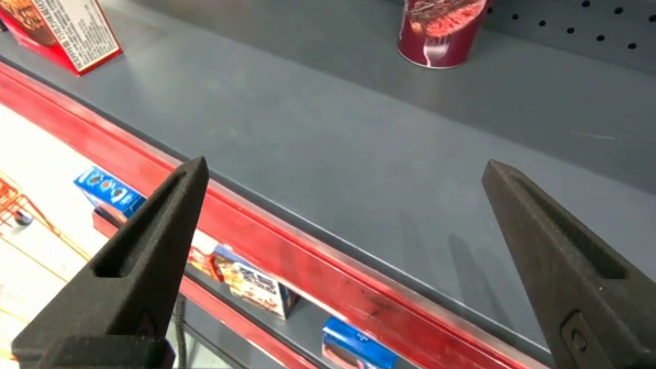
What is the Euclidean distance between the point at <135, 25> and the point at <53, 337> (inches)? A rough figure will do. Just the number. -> 16
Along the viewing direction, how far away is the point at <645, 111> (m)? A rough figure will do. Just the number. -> 0.34
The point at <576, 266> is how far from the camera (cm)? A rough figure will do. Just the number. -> 8
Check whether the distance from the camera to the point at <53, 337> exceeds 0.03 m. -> Yes.
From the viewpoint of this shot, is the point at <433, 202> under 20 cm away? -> No.
